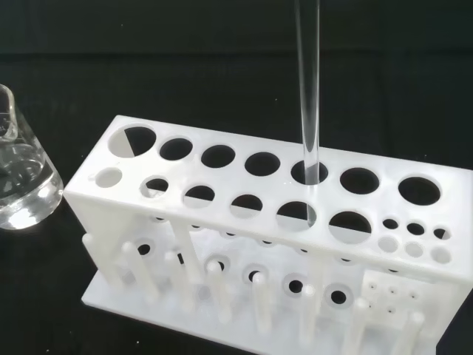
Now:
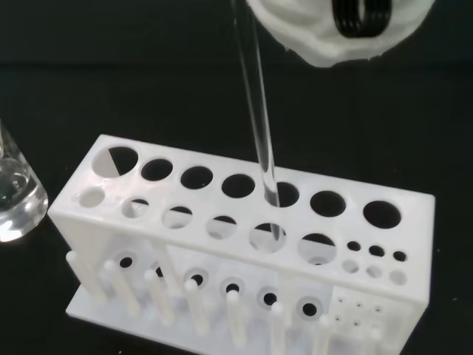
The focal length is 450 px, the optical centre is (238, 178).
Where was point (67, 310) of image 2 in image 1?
[83, 299]
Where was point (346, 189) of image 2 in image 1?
[379, 165]
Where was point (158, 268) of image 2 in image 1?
[179, 253]
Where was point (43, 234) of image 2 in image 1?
[59, 221]
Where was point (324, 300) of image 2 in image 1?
[354, 287]
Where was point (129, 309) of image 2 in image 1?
[148, 296]
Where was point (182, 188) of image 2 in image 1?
[203, 167]
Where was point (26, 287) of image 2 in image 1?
[41, 275]
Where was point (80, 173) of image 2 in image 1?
[96, 153]
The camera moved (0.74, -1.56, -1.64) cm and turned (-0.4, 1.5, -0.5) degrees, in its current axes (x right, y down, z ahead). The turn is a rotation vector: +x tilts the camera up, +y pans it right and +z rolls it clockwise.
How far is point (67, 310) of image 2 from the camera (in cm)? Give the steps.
Same point in image 1: (83, 299)
Lens distortion: small
Corrected for the turn = (83, 299) rotated by (0.4, -1.5, 0.5) degrees = (69, 295)
Shift in y = 295 − 310 = -15 px
Pixels from centre = 295 − 178 = 117 px
Depth = (focal length × move down − pixels from centre × move ahead) / shift = (450 × (-1.56) − 117 × (-1.64)) / (-15) = (-702 − (-191.88)) / (-15) = -510.12 / (-15) = 34.0 cm
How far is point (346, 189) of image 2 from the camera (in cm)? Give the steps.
Same point in image 1: (379, 165)
Lens distortion: small
Corrected for the turn = (379, 165) rotated by (0.4, -1.5, 0.5) degrees = (366, 163)
Shift in y = 163 − 189 = -26 px
Pixels from centre = 163 − 178 = -15 px
Depth = (focal length × move down − pixels from centre × move ahead) / shift = (450 × (-1.56) − (-15) × (-1.64)) / (-26) = (-702 − 24.6) / (-26) = -726.6 / (-26) = 27.9 cm
